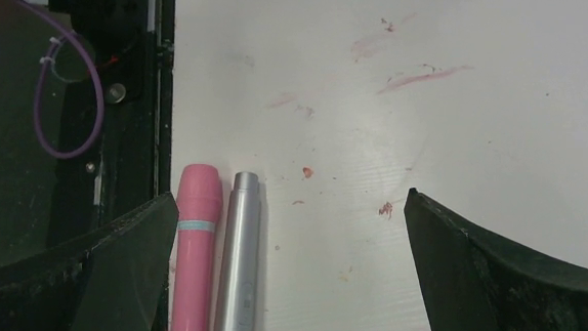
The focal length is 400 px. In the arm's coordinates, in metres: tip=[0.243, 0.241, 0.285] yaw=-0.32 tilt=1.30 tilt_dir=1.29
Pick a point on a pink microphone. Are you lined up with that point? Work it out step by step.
Pink microphone: pixel (200, 188)
Spot straight below the gripper: (337, 282)
Gap right in the picture ≈ -0.132 m
Gap up in the picture ≈ 0.091 m
Picture right, in the arm's axes = (cos(yaw), sin(yaw)) = (cos(-0.32), sin(-0.32)) = (0.949, -0.315)
Picture up, in the arm's axes = (-sin(yaw), cos(yaw)) = (0.315, 0.949)
Move = gap right × picture right + gap up × picture up = -0.132 × (0.949, -0.315) + 0.091 × (0.315, 0.949) = (-0.097, 0.128) m
Goal = tip + move = (0.243, 0.241) + (-0.097, 0.128) = (0.146, 0.369) m
Distance to move = √((-0.097)² + 0.128²) = 0.161 m
Lined up (within 0.02 m)? 0.161 ≥ 0.02, so no
